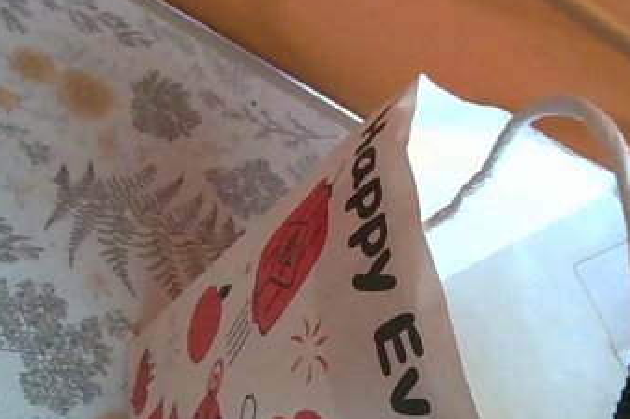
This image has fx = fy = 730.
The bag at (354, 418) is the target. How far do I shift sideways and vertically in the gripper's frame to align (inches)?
It's 0.9 in to the right and 3.5 in down in the gripper's frame.
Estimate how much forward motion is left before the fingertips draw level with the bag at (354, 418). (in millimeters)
About 76 mm, forward only.
